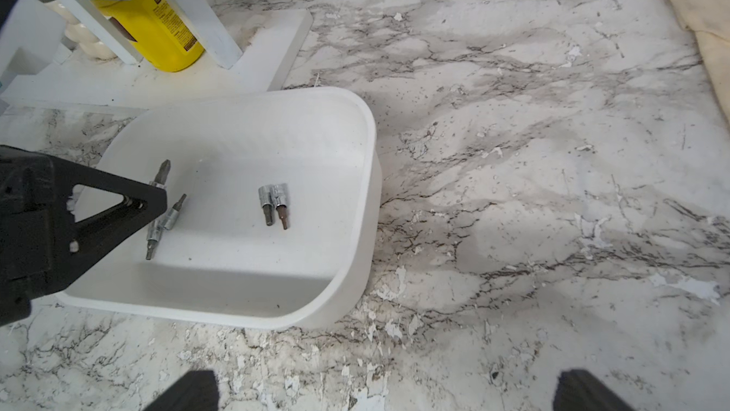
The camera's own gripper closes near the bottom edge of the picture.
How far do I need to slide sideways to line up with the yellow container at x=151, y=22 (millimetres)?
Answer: 228 mm left
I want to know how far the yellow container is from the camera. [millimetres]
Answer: approximately 365 mm
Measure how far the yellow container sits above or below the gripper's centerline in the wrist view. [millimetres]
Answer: 62 mm up
